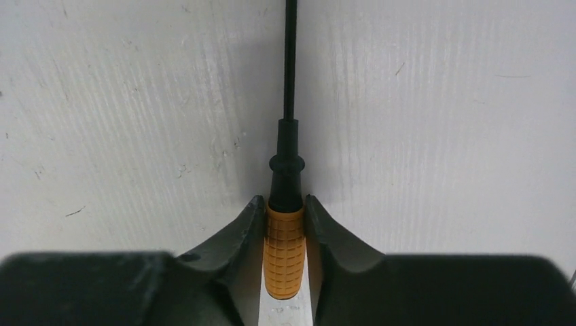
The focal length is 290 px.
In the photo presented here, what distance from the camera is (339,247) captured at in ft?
0.264

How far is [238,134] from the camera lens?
0.136 m

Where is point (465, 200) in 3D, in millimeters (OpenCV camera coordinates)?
(96, 21, 156)

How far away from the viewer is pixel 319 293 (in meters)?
0.085

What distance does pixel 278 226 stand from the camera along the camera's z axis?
13.3 cm

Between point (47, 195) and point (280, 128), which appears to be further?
point (47, 195)

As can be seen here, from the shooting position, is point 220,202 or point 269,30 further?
point 220,202

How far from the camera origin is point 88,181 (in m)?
0.145

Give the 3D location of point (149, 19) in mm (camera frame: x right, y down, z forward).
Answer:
(-54, -56, 115)

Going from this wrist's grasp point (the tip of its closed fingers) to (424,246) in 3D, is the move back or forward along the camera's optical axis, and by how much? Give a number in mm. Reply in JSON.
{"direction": "forward", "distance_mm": 20}

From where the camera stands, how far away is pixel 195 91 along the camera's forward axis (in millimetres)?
127

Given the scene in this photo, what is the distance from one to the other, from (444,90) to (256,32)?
0.283 ft

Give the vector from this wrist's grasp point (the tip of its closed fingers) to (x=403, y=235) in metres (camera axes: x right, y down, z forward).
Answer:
(0.067, 0.024, 0.016)

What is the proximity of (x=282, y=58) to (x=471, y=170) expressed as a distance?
0.110 m

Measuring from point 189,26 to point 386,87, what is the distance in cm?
8.6

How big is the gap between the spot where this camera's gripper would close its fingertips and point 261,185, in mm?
13

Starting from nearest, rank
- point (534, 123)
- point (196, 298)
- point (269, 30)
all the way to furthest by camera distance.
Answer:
1. point (196, 298)
2. point (269, 30)
3. point (534, 123)

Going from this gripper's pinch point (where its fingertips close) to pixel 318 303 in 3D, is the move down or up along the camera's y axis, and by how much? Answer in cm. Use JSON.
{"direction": "down", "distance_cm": 2.4}

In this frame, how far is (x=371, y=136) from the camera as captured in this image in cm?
13.9

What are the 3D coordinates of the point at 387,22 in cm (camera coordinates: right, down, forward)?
(4.1, -5.6, 11.8)

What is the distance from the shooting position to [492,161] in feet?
0.481

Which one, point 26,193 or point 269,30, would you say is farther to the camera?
point 26,193

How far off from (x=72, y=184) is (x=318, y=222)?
0.414ft

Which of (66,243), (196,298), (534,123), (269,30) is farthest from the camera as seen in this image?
(66,243)

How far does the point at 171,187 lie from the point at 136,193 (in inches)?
0.73

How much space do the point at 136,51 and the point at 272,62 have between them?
5.6cm

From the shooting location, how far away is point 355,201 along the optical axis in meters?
0.154
